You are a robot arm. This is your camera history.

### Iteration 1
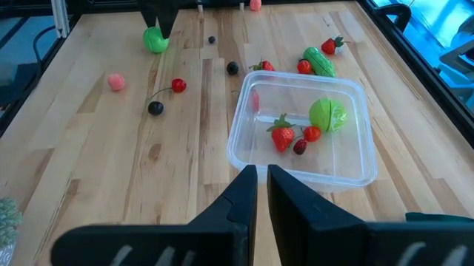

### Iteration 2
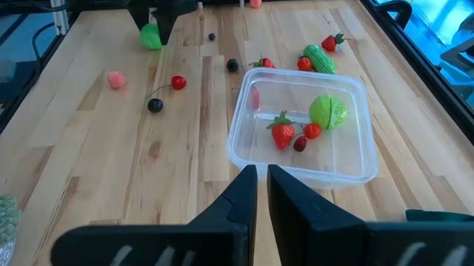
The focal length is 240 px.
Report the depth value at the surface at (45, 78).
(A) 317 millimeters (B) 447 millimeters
(B) 447 millimeters
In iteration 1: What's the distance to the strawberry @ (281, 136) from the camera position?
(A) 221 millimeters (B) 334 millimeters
(B) 334 millimeters
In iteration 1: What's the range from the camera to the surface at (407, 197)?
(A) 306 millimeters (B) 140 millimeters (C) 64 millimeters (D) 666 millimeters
(A) 306 millimeters
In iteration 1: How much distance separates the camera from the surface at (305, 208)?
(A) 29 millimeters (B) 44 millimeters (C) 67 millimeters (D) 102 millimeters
(C) 67 millimeters
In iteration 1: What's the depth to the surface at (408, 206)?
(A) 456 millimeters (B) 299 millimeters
(B) 299 millimeters
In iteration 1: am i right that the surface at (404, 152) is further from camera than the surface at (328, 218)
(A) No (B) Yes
(B) Yes
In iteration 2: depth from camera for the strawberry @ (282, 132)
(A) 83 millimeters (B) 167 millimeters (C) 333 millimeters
(C) 333 millimeters
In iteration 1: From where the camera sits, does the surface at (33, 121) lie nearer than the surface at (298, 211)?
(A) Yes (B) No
(B) No
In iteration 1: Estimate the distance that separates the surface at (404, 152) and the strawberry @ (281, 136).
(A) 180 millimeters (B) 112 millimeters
(A) 180 millimeters
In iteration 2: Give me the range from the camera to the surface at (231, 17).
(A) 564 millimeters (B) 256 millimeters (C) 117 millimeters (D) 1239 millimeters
(A) 564 millimeters
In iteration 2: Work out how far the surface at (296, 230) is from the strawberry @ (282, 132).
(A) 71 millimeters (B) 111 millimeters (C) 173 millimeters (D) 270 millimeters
(D) 270 millimeters
